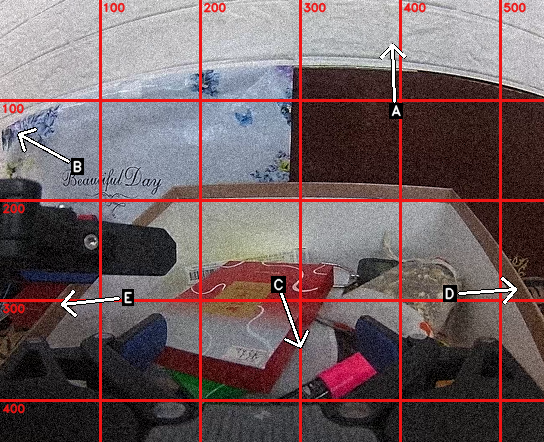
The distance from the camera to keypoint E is 0.171 metres.
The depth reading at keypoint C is 0.189 metres.
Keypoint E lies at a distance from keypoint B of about 0.370 metres.
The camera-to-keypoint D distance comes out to 0.155 metres.
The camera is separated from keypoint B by 0.361 metres.
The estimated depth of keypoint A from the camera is 0.289 metres.
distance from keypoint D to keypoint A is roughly 0.271 metres
